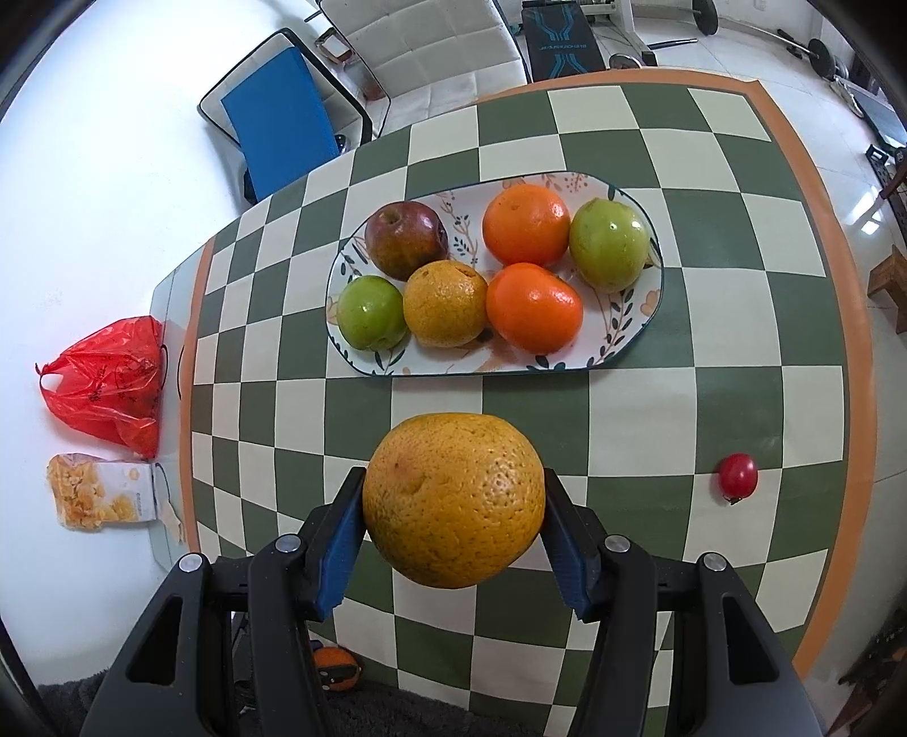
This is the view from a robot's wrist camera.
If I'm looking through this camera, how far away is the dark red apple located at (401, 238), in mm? 238 millimeters.
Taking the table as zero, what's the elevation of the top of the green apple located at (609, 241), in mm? 59 millimeters.
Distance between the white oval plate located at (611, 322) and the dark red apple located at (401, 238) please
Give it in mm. 162 millimeters.
